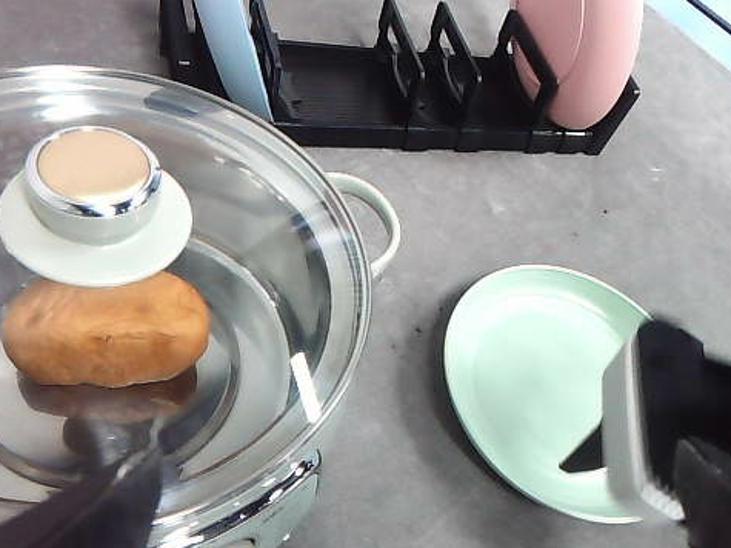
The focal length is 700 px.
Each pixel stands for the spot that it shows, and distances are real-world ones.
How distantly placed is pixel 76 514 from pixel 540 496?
0.393 metres

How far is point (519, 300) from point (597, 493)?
0.158 metres

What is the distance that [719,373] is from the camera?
0.262m

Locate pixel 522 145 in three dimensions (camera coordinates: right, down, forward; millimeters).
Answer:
(148, -122, 654)

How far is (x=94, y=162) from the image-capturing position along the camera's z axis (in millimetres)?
276

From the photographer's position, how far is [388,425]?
45.5cm

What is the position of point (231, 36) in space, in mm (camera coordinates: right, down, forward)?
(-83, -150, 456)

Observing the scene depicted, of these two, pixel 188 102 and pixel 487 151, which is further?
pixel 487 151

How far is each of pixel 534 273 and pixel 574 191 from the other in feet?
0.475

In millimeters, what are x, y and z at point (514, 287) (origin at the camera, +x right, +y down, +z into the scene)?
(117, 10, 541)

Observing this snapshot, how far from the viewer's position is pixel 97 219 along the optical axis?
0.877 feet

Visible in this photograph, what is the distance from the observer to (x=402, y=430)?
17.90 inches

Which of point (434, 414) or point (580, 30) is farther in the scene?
point (580, 30)

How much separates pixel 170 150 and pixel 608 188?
0.433 metres

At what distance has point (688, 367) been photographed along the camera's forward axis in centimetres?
25.8

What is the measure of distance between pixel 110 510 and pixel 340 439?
1.157 feet

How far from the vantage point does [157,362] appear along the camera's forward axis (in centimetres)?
35.7

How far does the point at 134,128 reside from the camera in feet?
1.278

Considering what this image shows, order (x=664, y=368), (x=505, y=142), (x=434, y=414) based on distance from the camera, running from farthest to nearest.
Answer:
(x=505, y=142), (x=434, y=414), (x=664, y=368)

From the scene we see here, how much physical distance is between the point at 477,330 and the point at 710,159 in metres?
0.402

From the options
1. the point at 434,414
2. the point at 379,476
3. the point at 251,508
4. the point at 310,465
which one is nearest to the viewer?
the point at 251,508

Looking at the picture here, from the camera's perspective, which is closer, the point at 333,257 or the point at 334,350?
the point at 334,350

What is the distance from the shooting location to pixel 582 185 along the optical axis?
2.153 feet
